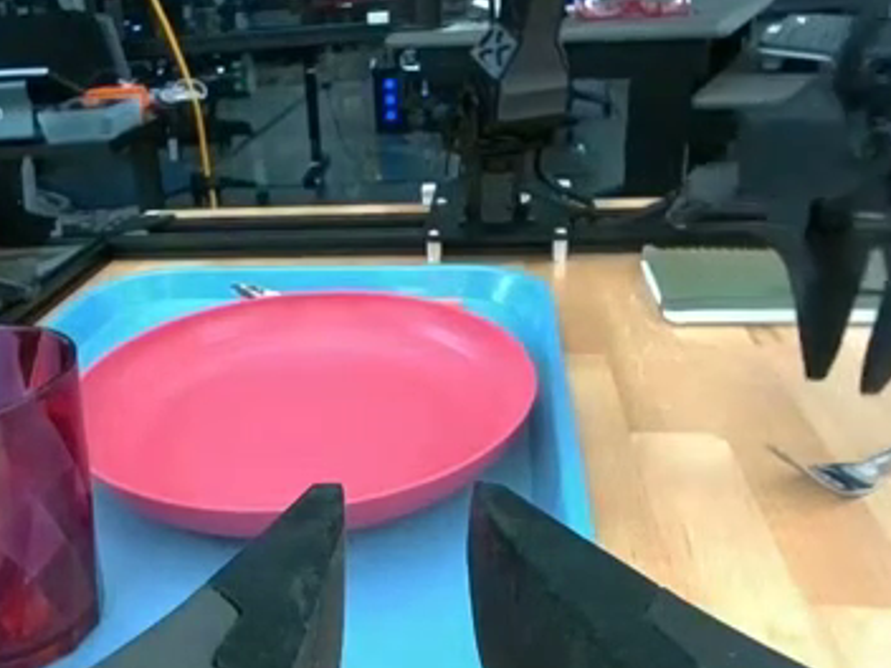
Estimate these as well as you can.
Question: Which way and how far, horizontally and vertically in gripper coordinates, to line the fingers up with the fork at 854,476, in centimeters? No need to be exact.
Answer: You'd move 26cm to the right and 13cm down.

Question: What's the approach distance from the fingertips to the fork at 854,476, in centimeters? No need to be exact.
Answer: Around 28cm forward.

